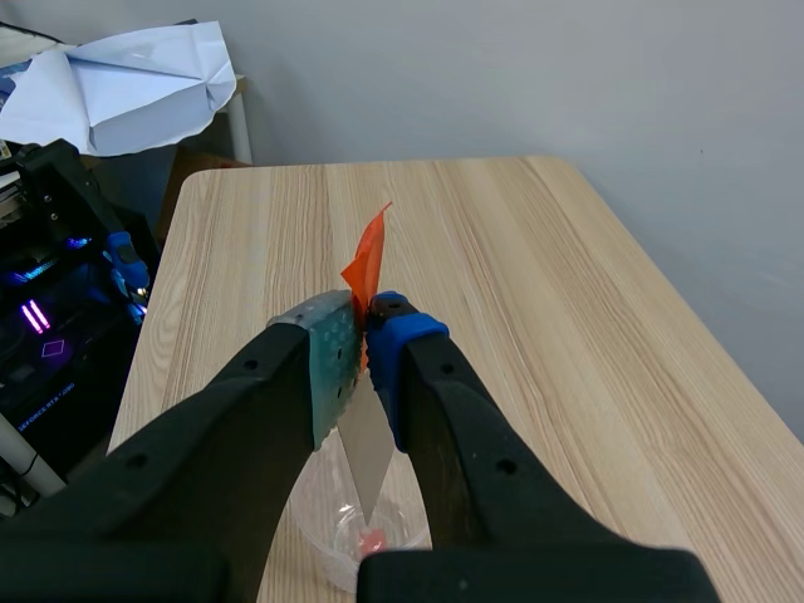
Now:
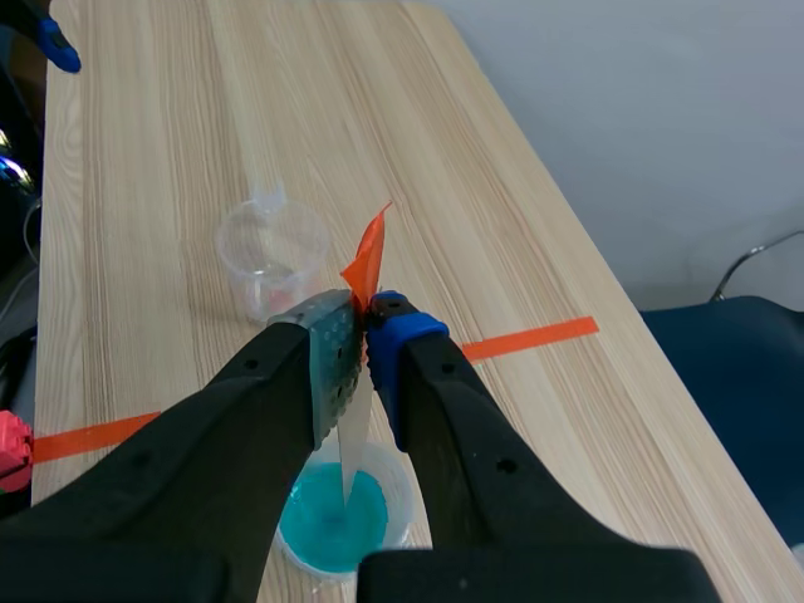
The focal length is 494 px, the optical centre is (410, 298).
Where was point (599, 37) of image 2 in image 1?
[769, 182]
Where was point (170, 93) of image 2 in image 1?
[276, 266]
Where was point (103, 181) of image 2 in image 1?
[190, 371]
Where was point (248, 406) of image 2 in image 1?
on the gripper
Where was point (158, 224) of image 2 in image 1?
hidden
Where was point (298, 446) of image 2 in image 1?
on the gripper
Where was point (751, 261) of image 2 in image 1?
out of view
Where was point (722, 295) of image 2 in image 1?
out of view
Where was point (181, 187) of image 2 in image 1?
hidden
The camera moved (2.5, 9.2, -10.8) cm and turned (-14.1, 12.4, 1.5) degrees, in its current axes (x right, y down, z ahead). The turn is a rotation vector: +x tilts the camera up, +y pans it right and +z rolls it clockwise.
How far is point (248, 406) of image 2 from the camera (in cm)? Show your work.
In image 1: it moves with the camera, so can't triangulate
Depth ≈ 7.8 cm
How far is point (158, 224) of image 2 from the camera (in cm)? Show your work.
In image 1: hidden, so can't triangulate
Depth ≈ 50.5 cm
